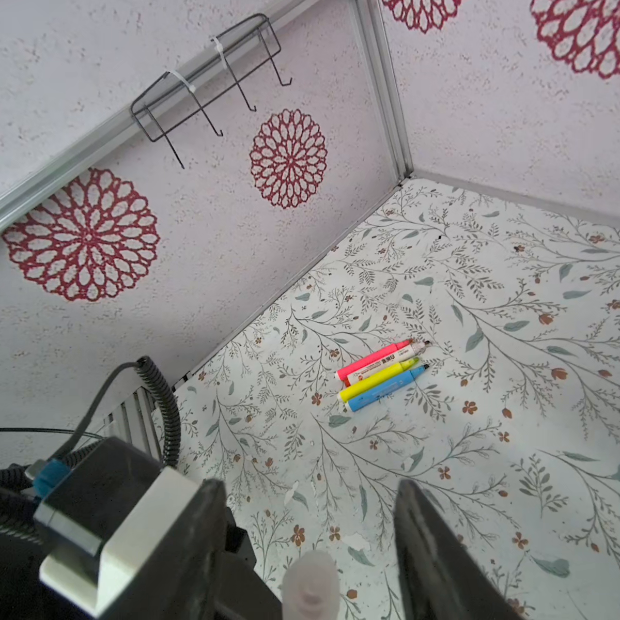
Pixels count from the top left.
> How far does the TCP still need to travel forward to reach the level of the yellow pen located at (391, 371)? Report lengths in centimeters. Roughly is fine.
32cm
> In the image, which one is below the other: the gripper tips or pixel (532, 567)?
pixel (532, 567)
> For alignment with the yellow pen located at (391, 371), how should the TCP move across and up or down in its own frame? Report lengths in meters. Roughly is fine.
right 0.12m / down 0.21m
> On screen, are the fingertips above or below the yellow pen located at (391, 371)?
below
